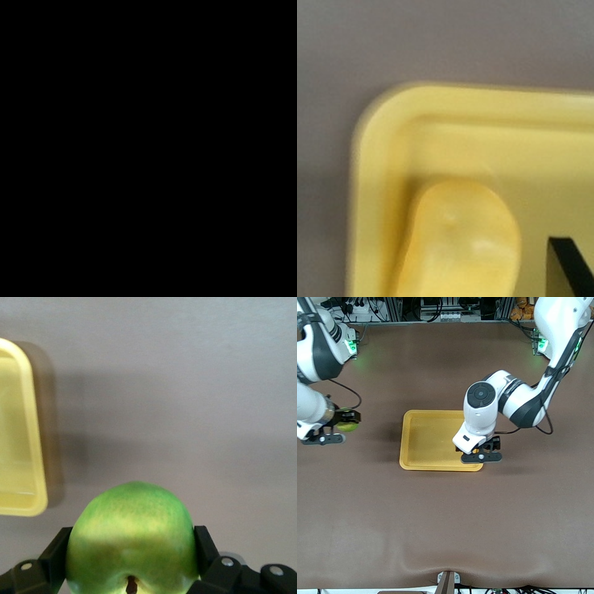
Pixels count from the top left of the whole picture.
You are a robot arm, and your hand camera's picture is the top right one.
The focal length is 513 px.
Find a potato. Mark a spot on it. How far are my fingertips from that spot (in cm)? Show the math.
Where the fingertips would meet: pixel (396, 270), depth: about 16.4 cm
Potato: pixel (457, 268), depth: about 25.5 cm
Forward = object depth - fingertip depth = 25.5 - 16.4 = 9.1 cm
Right of the fingertips: about 2.5 cm
Down from the fingertips: about 3.4 cm
Total distance = sqrt(forward^2 + right^2 + down^2) = sqrt(9.1^2 + 2.5^2 + 3.4^2) = 10.0 cm
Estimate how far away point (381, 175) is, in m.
0.27
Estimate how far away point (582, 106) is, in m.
0.26
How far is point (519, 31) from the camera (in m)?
0.28
